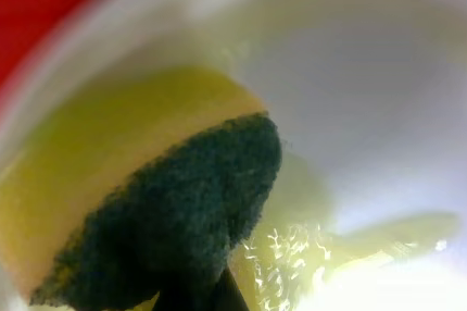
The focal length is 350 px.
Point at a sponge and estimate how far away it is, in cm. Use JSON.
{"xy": [122, 203], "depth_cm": 8.4}
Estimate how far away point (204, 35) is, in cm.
7.9
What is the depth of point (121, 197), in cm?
8.4
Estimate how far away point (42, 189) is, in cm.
8.6
